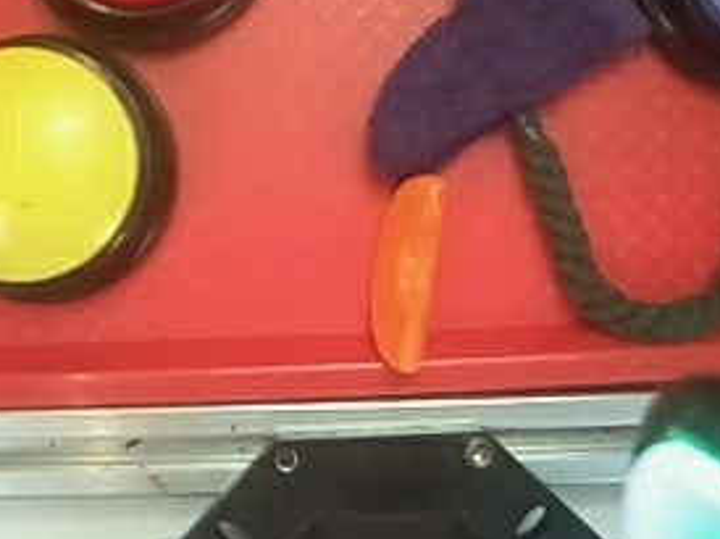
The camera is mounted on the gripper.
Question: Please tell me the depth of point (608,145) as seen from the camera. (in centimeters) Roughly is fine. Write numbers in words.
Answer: twenty-nine centimetres

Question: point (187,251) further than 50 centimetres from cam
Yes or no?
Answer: no

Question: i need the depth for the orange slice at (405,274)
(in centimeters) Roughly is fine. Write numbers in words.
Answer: twenty-seven centimetres

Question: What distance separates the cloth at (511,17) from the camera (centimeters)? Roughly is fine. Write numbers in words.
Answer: twenty-seven centimetres

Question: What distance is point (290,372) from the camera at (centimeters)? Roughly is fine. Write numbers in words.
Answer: twenty-eight centimetres

